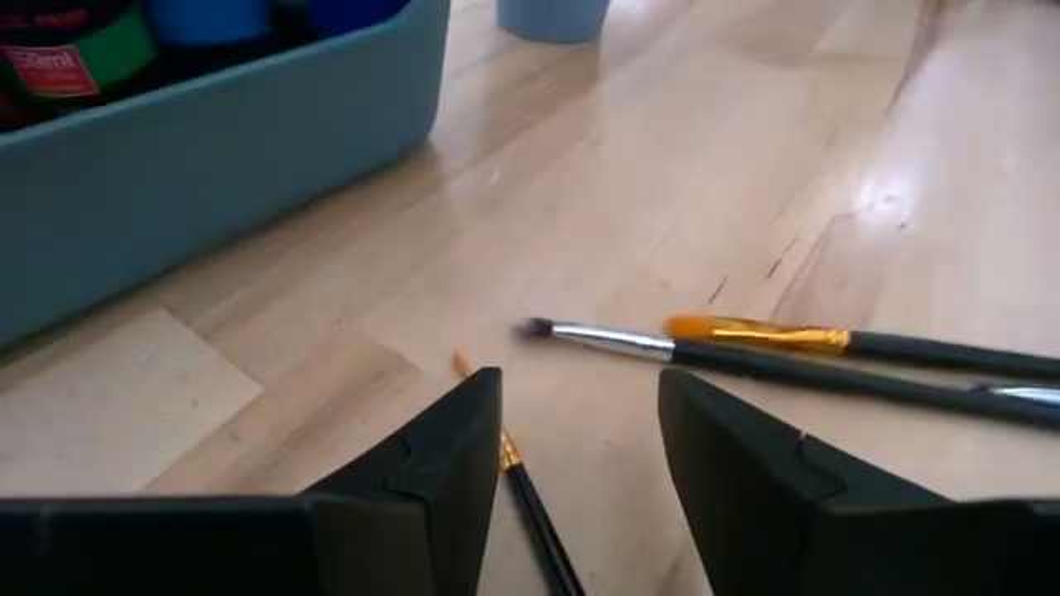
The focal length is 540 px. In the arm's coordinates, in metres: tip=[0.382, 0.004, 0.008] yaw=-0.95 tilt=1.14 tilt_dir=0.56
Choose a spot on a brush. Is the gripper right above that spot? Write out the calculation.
Brush: pixel (1021, 404)
Going straight down, the gripper lands at: (571, 433)
Error right in the image ≈ 0.114 m
Error up in the image ≈ 0.012 m
Image right, in the arm's axes = (cos(yaw), sin(yaw)) = (cos(-0.95), sin(-0.95)) = (0.582, -0.813)
Image up, in the arm's axes = (-sin(yaw), cos(yaw)) = (0.813, 0.582)
Move = error right * image right + error up * image up = 0.114 * (0.582, -0.813) + 0.012 * (0.813, 0.582) = (0.076, -0.086) m
Target = tip + move = (0.382, 0.004) + (0.076, -0.086) = (0.458, -0.082) m
Distance to move = sqrt(0.076^2 + (-0.086)^2) = 0.115 m
Lined up (within 0.02 m)? 0.115 >= 0.02, so no
